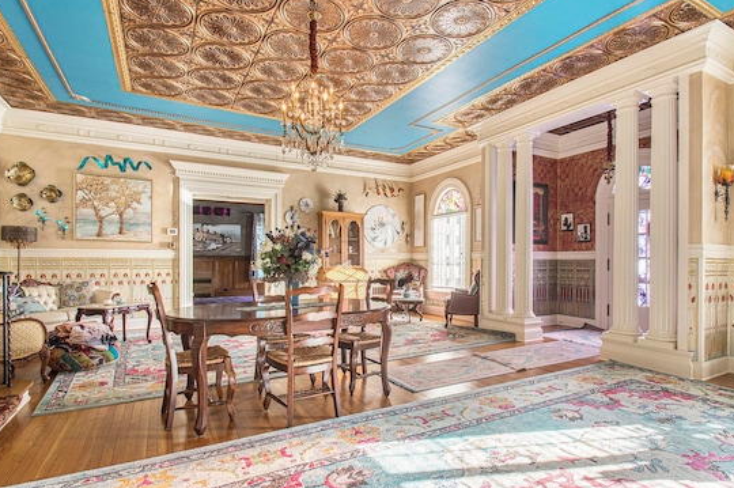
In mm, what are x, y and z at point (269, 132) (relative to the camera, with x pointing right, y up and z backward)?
(-1734, 2016, -7766)

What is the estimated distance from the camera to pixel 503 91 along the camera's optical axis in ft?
18.4

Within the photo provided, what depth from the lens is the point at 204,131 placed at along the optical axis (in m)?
7.67

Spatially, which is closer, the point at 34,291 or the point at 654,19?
the point at 654,19

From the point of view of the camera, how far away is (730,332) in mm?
4303

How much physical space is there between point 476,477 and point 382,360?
1.56 metres

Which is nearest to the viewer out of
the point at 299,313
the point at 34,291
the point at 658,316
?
the point at 299,313

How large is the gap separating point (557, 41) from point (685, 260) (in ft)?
8.54

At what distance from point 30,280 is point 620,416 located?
7569mm

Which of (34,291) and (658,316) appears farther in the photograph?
(34,291)

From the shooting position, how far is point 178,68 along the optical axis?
5154 mm

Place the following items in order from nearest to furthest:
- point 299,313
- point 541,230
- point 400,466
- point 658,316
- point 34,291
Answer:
point 400,466, point 299,313, point 658,316, point 34,291, point 541,230

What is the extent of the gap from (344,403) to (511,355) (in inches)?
98.6

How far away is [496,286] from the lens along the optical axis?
6753 millimetres

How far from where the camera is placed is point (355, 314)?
358 centimetres

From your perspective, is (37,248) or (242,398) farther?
(37,248)

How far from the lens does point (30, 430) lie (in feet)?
10.7

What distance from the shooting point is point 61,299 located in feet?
21.6

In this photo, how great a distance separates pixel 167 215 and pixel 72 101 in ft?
7.21

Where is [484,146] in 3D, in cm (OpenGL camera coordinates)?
(197, 163, -694)

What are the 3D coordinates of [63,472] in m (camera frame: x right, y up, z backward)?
(-1.76, -1.33, -2.62)

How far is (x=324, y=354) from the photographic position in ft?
11.6

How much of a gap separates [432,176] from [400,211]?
3.79ft
